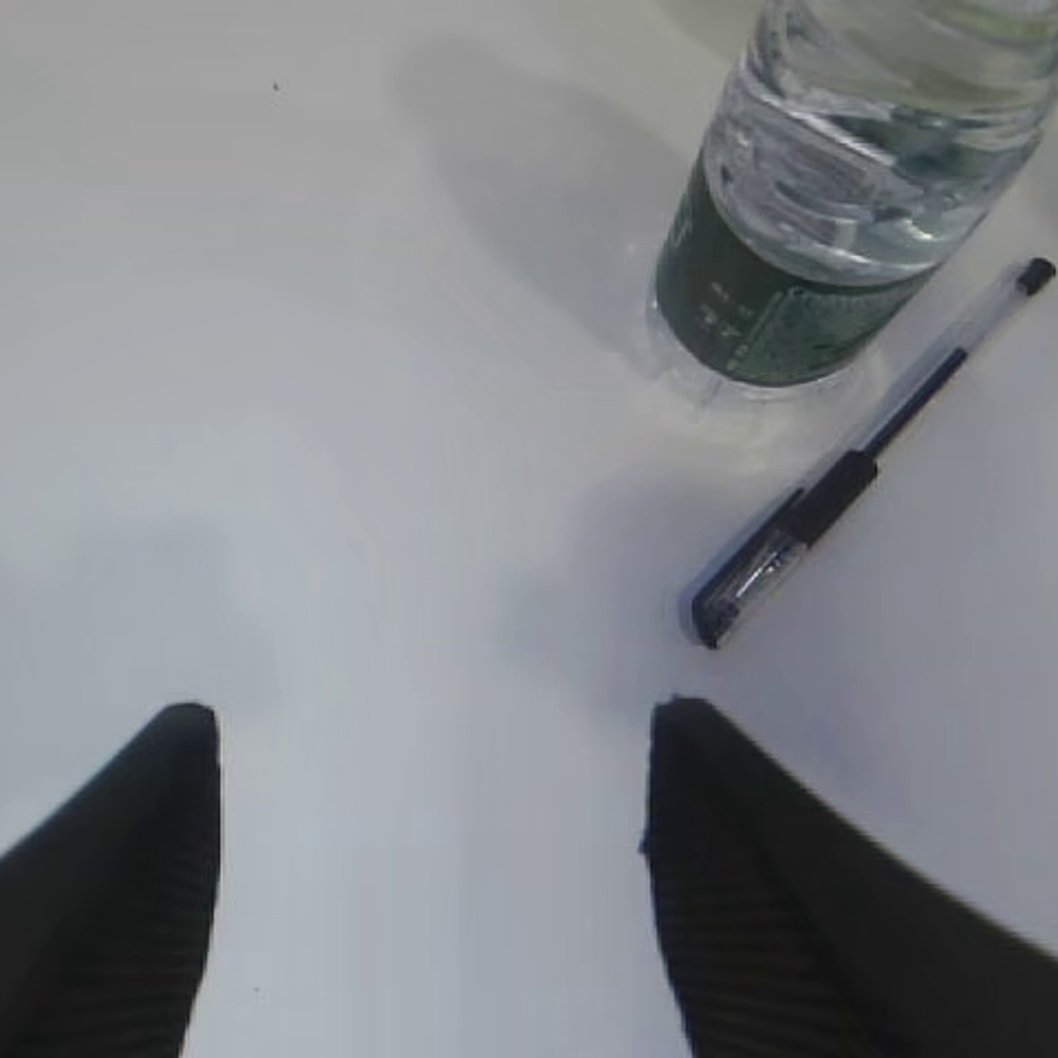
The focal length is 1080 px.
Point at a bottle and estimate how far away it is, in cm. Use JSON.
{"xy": [854, 199], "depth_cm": 20.7}
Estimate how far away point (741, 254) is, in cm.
23.6
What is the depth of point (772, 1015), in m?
0.083
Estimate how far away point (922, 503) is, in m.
0.300
